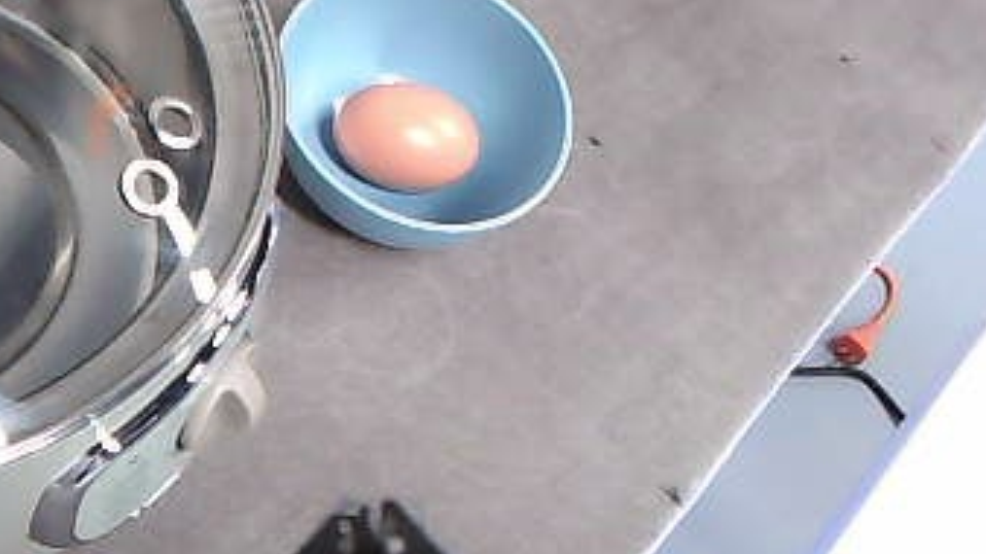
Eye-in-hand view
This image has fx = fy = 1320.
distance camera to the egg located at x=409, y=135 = 50.9 centimetres.
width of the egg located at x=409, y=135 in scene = 5.8 centimetres.
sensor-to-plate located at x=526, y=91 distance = 53.2 centimetres.
